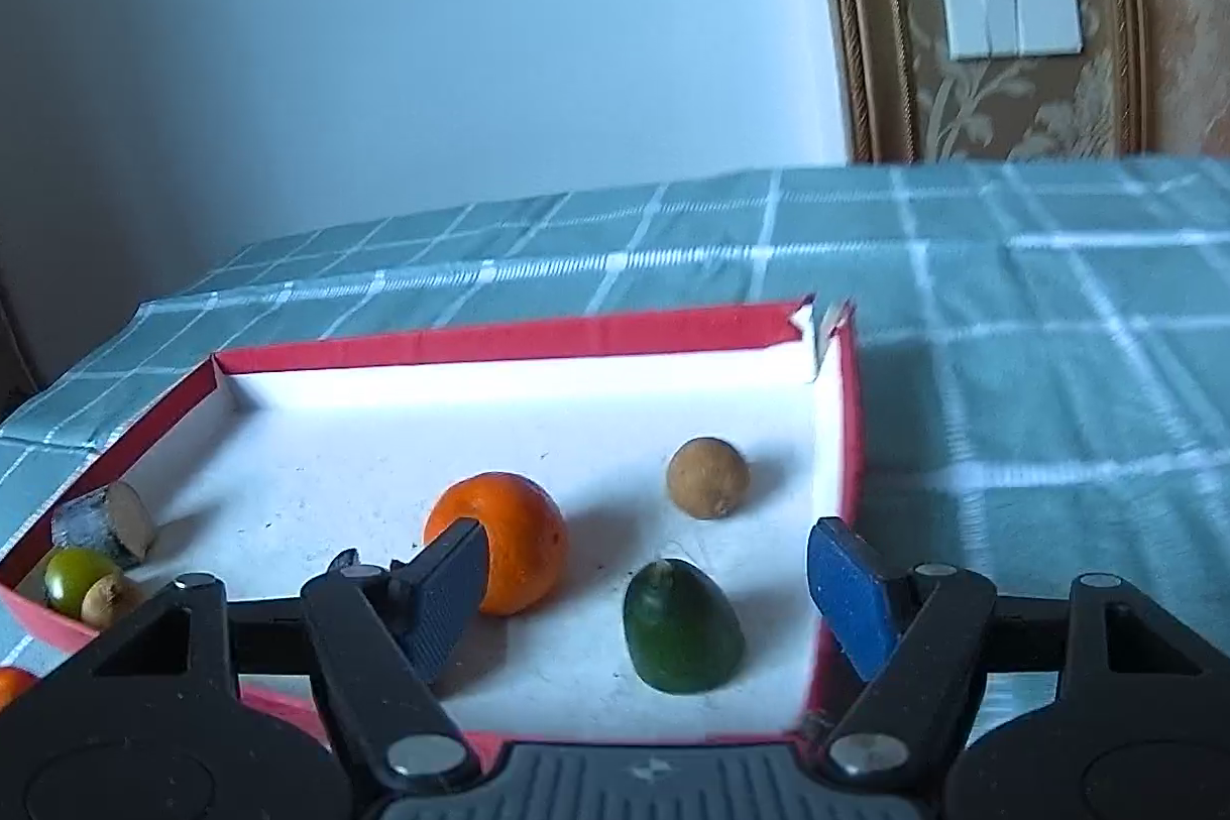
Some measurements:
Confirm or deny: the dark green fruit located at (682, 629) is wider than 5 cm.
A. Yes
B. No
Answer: B. No
